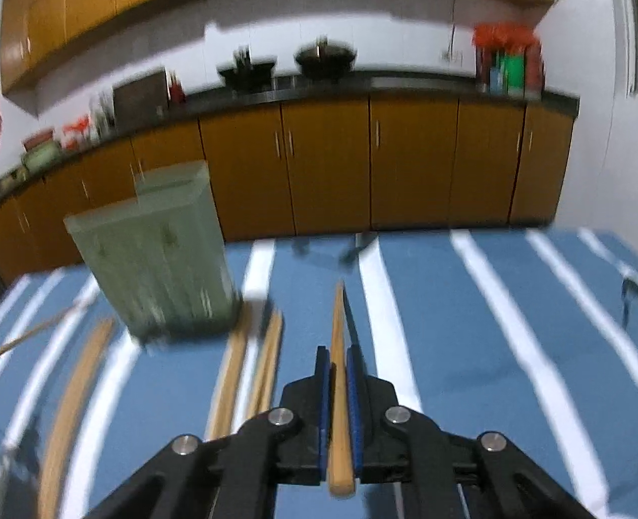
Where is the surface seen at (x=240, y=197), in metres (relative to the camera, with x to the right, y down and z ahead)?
(-0.384, -0.307, 1.470)

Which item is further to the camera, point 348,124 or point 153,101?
point 153,101

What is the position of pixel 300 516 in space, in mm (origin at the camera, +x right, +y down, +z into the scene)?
(-14, 160, 146)

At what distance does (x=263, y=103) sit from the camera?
1222mm

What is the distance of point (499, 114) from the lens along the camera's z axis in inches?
47.39

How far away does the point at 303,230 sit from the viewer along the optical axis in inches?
62.55

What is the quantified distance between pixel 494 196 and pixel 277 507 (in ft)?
5.57

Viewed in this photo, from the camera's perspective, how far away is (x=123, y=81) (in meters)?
1.53

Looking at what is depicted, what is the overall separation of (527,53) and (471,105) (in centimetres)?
73.7

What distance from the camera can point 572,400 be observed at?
17.7cm

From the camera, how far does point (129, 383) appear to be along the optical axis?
239 millimetres

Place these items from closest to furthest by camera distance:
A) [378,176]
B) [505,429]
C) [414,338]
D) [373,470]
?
[373,470], [505,429], [414,338], [378,176]

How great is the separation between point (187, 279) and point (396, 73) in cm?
186.1

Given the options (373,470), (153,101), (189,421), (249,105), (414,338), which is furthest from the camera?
(153,101)

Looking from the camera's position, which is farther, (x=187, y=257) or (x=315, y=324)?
(x=315, y=324)

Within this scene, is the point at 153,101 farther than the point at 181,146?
Yes

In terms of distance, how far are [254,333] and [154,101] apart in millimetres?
1972

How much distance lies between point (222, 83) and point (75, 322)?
1.78m

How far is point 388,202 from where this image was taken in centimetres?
149.8

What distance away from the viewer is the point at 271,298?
327 mm

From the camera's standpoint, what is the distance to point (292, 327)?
11.43 inches

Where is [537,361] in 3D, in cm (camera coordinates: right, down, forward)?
(19.8, 9.0, 22.0)

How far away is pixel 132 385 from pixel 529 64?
2.18m
